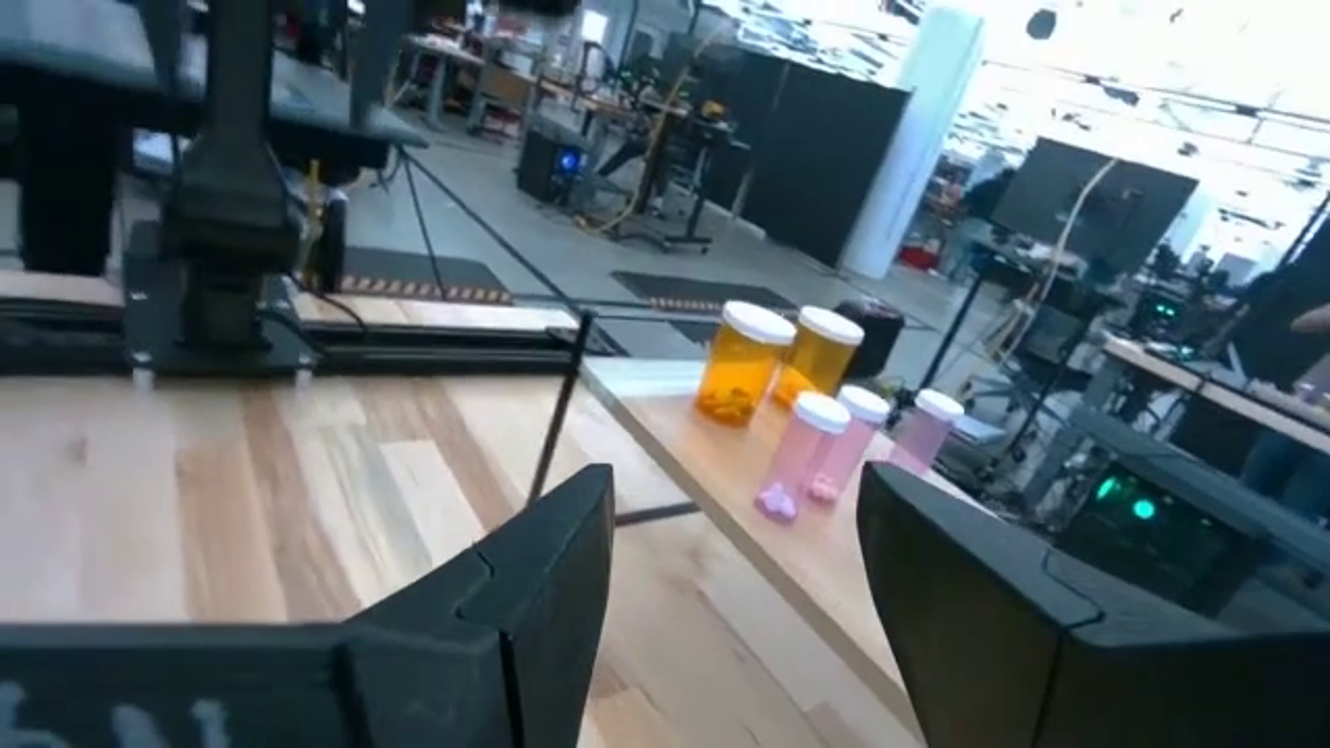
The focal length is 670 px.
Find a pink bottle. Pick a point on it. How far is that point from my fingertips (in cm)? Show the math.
Where the fingertips would meet: at (740, 491), depth ≈ 10.9 cm
Pink bottle: at (819, 418), depth ≈ 31.3 cm
Ahead = object depth − fingertip depth = 31.3 − 10.9 = 20.4 cm
Right of the fingertips ≈ 5.7 cm
Down from the fingertips ≈ 0.1 cm
Total distance = √(ahead² + right² + down²) = √(20.4² + 5.7² + 0.1²) = 21.2 cm
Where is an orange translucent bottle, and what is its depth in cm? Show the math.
Location: (755, 335)
Edges: (710, 354), (771, 375)
Size in pixels = √((771 − 710)² + (375 − 354)²) = 65 px
Actual size ≈ 3.9 cm
Distance from the camera = focal length × actual size ÷ size in pixels = 670 × 3.9 ÷ 65 = 40.2 cm
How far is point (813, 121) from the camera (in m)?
5.293
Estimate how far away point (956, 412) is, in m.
0.386
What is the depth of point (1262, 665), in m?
0.041
